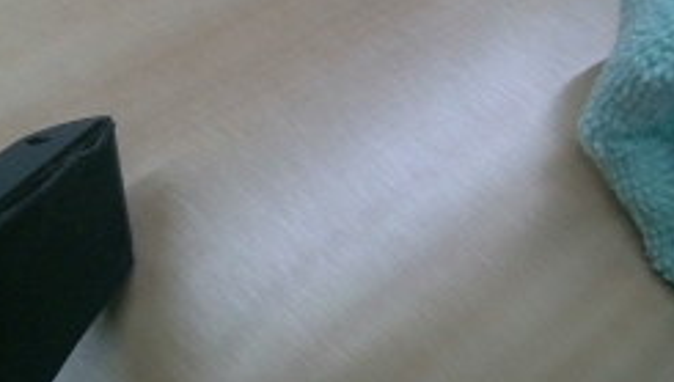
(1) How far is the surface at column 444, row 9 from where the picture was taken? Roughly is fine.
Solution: About 0.11 m from the camera.
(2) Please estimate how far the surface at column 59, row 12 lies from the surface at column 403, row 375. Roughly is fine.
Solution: Somewhere around 0.09 m.
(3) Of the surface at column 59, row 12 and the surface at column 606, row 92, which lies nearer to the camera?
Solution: That's the surface at column 606, row 92.
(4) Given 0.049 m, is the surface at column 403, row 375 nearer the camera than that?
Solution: no
